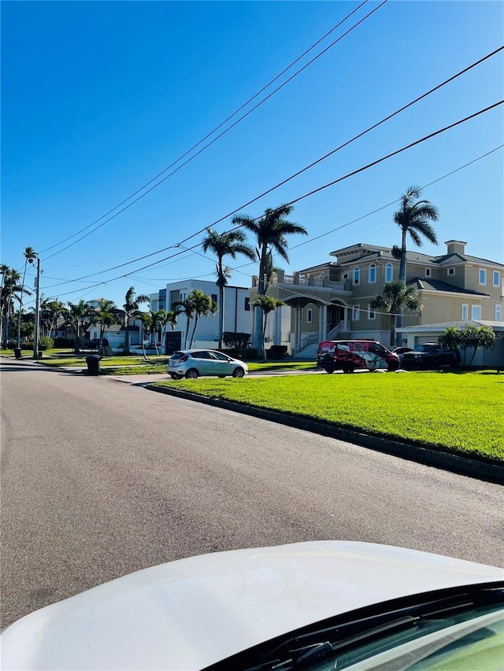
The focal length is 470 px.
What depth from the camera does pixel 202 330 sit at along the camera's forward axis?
57594 mm

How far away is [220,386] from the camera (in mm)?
17641

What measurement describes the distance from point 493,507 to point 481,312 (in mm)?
45366

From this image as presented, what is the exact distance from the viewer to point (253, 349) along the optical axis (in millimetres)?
41031

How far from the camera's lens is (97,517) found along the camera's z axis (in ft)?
15.7

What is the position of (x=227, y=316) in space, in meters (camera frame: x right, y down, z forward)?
(-3.08, -2.42, 60.34)

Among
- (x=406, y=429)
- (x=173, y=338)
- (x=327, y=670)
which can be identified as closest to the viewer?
(x=327, y=670)

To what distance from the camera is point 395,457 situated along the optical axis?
800 centimetres

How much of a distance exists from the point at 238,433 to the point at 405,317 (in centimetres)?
3714

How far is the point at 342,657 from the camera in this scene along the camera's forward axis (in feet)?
5.37

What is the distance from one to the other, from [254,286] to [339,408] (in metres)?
35.9

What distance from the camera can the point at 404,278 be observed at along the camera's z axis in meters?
40.6

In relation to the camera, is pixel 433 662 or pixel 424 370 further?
pixel 424 370

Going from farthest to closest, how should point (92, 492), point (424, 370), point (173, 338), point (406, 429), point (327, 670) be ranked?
1. point (173, 338)
2. point (424, 370)
3. point (406, 429)
4. point (92, 492)
5. point (327, 670)

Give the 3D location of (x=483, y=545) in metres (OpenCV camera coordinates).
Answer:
(2.15, 1.95, 4.38)

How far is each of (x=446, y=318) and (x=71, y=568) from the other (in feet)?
149

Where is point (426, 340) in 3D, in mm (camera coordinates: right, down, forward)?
(13791, 374, 37250)

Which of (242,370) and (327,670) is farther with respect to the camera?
(242,370)

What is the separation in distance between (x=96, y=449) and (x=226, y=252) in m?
34.3

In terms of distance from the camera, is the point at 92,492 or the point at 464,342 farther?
the point at 464,342

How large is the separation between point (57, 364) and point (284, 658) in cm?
3676

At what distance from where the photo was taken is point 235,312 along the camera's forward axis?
60.9 metres

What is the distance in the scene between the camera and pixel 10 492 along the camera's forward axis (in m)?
5.59
